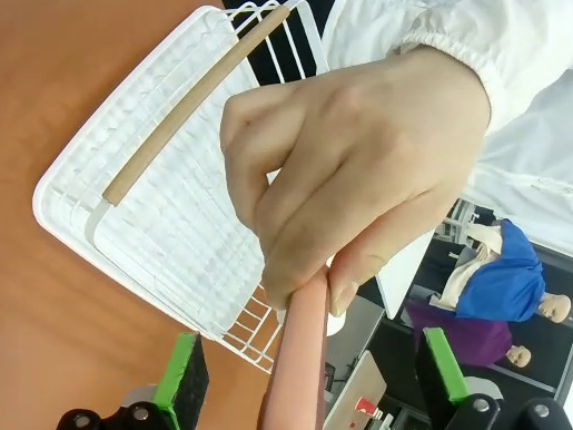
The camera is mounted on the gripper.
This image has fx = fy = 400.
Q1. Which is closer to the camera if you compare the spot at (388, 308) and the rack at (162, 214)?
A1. The rack at (162, 214)

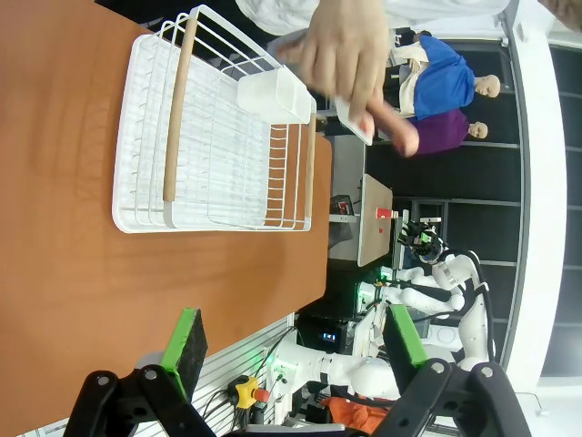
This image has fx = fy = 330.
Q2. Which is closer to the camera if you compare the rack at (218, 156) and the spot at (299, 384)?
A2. The rack at (218, 156)

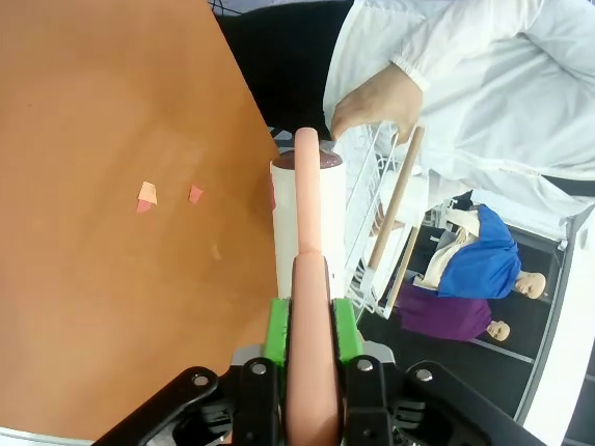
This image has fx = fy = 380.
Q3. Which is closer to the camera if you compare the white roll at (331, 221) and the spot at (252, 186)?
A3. The white roll at (331, 221)

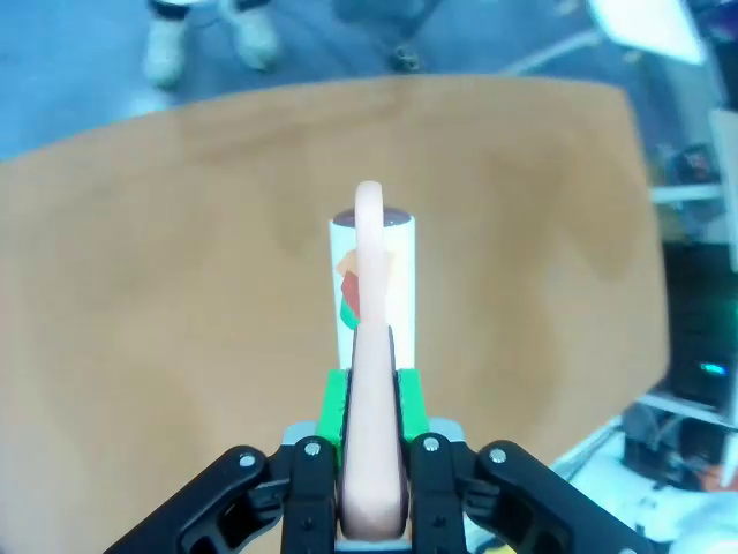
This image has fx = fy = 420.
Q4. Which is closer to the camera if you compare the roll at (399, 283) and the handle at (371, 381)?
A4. The handle

